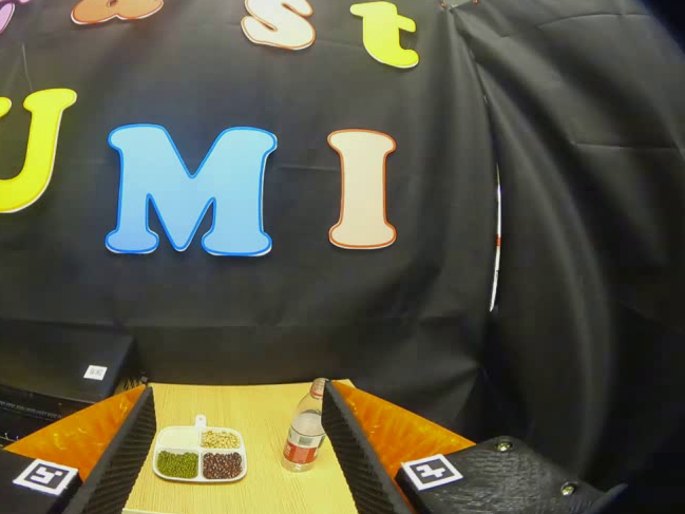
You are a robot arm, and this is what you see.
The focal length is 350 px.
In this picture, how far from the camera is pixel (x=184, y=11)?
It's 47.1 centimetres away.
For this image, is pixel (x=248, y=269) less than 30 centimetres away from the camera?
No.
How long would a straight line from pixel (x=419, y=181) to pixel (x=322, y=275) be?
I get 33.2 centimetres.
